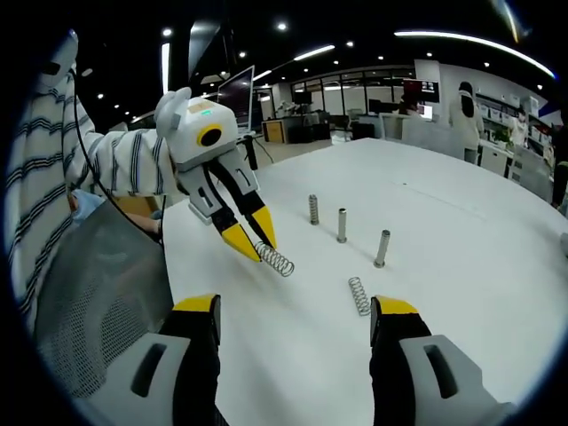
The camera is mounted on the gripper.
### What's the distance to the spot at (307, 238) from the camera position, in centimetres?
about 32.2 centimetres

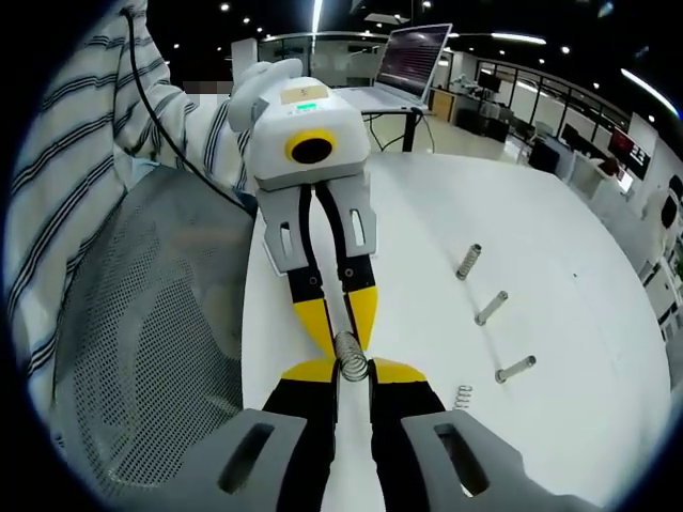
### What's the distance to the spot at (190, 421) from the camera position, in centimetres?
about 13.3 centimetres

